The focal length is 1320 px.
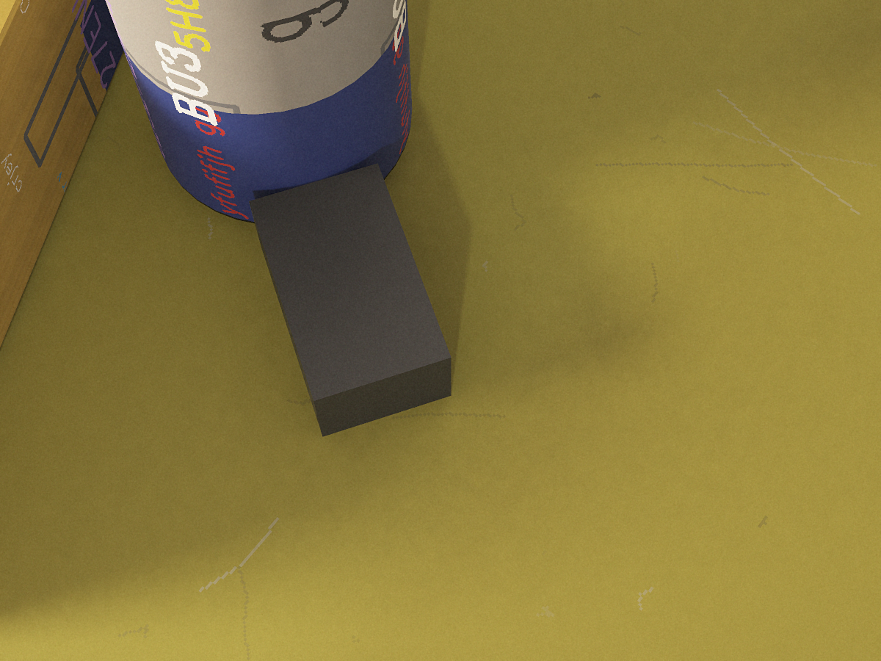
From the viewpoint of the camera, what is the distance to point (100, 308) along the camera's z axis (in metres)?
0.323

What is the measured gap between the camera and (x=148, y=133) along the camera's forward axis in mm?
345

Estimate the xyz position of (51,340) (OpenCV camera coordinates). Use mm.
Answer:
(-94, 2, 320)

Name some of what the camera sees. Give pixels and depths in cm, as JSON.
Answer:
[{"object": "block", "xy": [352, 299], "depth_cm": 29.9}]

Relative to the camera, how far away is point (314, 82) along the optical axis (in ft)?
0.917

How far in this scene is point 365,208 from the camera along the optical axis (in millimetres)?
309

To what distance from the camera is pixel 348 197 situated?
31.0 cm

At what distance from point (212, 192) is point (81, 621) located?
0.105 metres

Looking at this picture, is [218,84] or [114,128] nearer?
[218,84]

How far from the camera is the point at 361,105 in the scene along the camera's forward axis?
297mm

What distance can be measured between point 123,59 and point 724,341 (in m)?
0.175

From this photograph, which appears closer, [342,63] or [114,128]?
[342,63]

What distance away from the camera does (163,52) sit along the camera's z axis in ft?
0.891

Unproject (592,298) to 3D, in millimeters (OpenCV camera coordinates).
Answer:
(37, -8, 323)

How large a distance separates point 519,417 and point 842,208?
0.100m

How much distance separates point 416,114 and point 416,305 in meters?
0.070

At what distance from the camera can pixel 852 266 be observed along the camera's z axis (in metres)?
0.327

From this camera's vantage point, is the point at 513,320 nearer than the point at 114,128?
Yes
